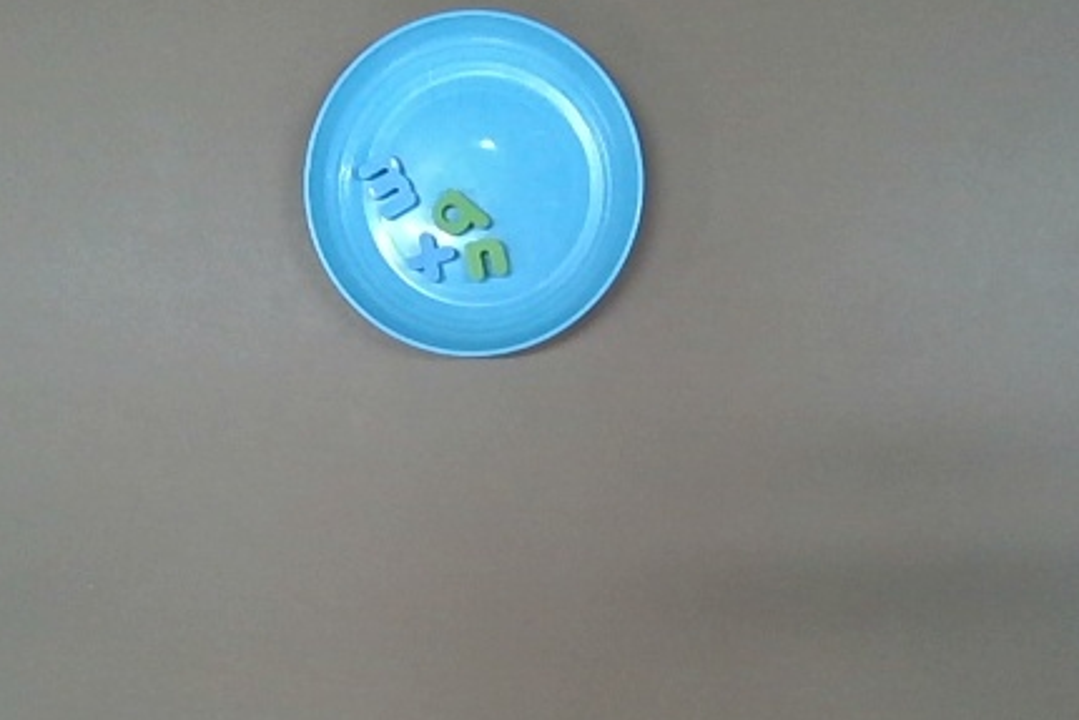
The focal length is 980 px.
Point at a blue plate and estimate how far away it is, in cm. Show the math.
Position in the image: (475, 166)
Endpoints: (474, 11), (474, 354)
Span in the image = 354 - 11 = 343 px
Actual span ≈ 19.9 cm
Distance from the camera = focal length * actual span / span in the image = 980 * 19.9 / 343 = 56.9 cm
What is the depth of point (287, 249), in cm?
60.3
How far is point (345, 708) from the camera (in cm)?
62.9
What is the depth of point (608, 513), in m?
0.607
